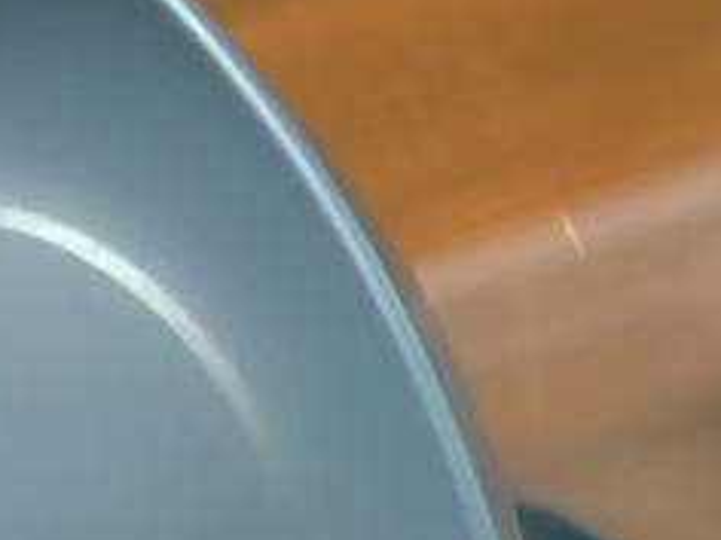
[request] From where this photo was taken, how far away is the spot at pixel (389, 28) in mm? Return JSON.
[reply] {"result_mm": 478}
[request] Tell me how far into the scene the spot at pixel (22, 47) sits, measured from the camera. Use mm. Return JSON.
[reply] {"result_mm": 127}
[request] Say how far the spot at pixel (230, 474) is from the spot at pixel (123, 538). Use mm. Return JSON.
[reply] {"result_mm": 16}
